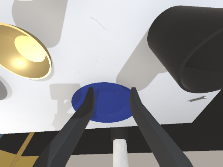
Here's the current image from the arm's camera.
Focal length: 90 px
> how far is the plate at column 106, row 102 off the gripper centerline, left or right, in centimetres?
left: 1.8
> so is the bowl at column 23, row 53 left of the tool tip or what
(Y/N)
Y
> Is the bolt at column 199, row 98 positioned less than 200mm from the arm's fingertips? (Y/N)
N
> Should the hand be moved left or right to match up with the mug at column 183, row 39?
right
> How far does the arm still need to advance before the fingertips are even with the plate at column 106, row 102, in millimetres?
108
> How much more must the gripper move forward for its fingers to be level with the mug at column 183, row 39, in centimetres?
2.3
